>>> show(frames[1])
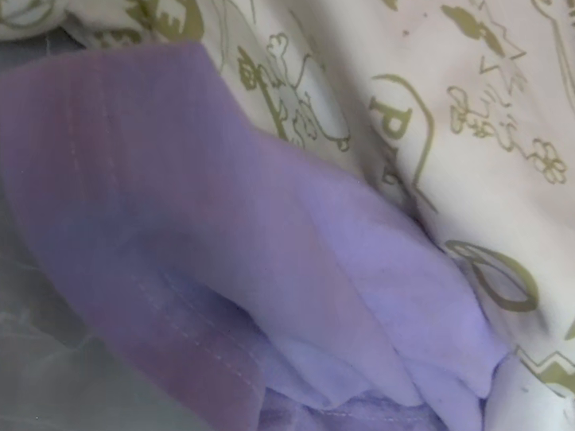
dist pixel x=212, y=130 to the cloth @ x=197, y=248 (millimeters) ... 22
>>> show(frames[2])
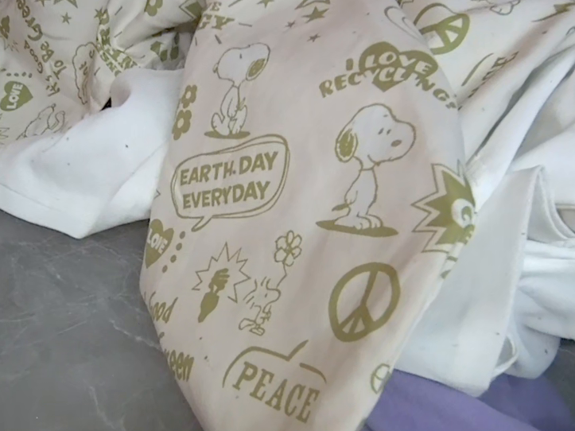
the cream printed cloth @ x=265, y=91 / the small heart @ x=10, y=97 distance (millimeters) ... 280
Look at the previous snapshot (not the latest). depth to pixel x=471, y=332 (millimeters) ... 174
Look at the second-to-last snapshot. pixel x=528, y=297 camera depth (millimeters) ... 154
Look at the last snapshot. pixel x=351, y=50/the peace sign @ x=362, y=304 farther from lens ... pixel x=351, y=50
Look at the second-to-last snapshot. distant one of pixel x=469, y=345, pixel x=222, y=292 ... pixel x=469, y=345
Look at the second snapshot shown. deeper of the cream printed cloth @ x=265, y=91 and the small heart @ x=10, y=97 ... small heart
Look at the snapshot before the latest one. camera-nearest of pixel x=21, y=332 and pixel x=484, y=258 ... pixel x=21, y=332
